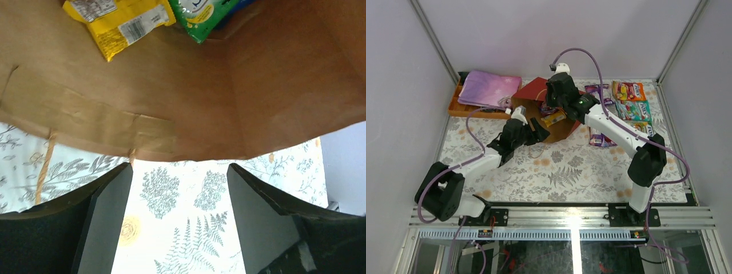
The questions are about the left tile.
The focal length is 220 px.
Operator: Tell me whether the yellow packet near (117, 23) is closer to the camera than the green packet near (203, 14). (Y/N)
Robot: Y
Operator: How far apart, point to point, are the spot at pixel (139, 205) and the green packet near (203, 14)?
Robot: 24.7 centimeters or so.
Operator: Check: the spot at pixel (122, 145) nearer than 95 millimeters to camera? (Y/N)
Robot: N
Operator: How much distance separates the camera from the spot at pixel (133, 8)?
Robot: Roughly 23.5 centimeters.
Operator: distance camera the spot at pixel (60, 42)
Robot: Around 21.2 centimeters.
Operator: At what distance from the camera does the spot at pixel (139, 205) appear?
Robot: Approximately 25.7 centimeters.
